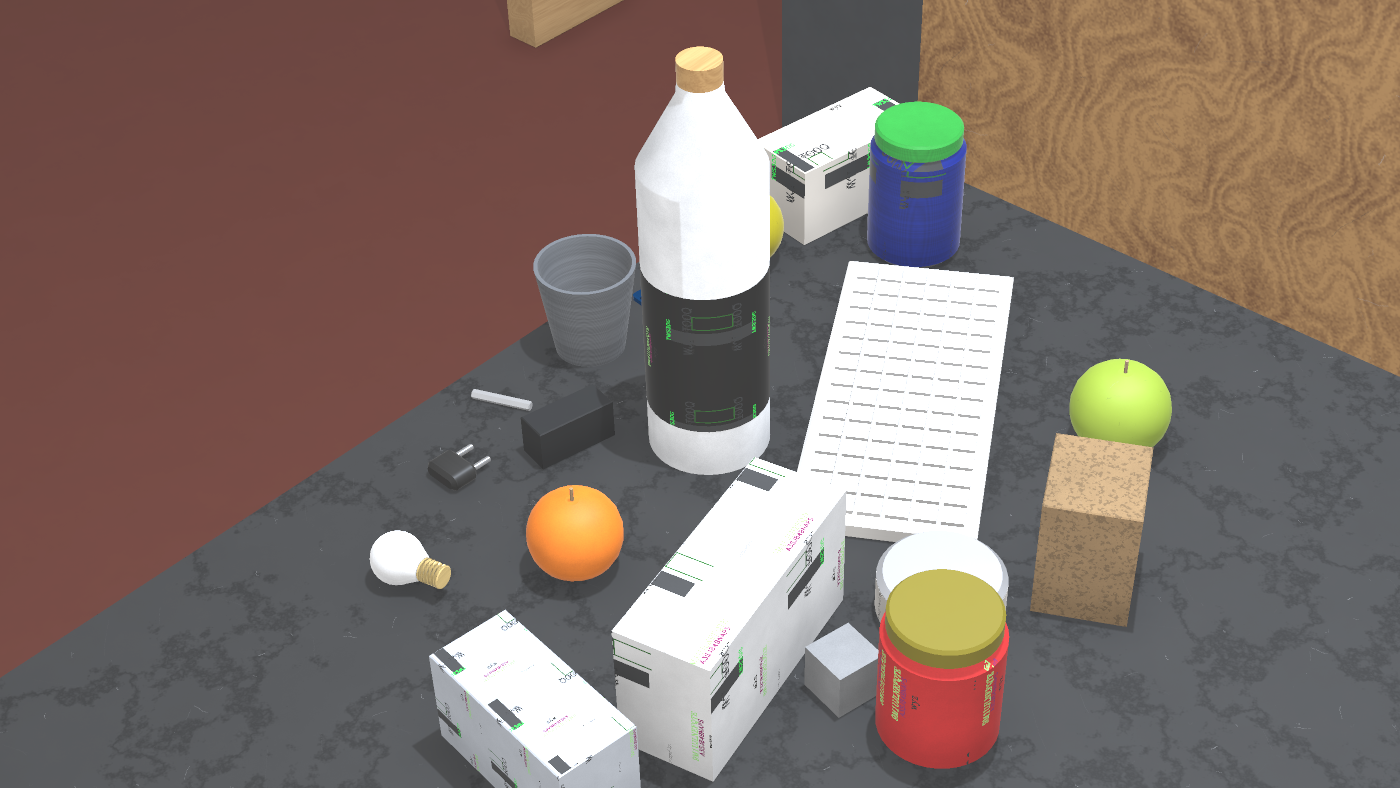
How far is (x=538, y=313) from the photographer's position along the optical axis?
9.166 ft

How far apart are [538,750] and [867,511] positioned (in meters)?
0.330

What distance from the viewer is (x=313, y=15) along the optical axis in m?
3.456

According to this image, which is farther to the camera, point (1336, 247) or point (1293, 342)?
point (1336, 247)

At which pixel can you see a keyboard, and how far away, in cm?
(909, 398), 145.9 cm

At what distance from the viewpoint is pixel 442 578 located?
4.351 feet

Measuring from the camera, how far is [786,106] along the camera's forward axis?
10.100 ft

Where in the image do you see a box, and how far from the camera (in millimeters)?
(1091, 529), 1258 millimeters

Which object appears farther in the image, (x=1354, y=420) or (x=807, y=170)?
(x=807, y=170)

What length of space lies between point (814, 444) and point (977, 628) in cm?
29.2

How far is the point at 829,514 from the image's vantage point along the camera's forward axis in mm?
1251

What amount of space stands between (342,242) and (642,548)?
1670mm

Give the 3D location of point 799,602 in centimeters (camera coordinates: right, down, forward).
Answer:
(6.2, 13.0, 125.2)

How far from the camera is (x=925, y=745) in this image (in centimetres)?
119.9

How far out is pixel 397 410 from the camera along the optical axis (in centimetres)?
264.0

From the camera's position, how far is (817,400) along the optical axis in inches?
57.67

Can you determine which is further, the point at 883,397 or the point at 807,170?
the point at 807,170

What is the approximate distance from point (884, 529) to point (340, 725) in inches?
15.05

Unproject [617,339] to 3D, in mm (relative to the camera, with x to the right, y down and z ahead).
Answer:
(-62, -41, 1515)
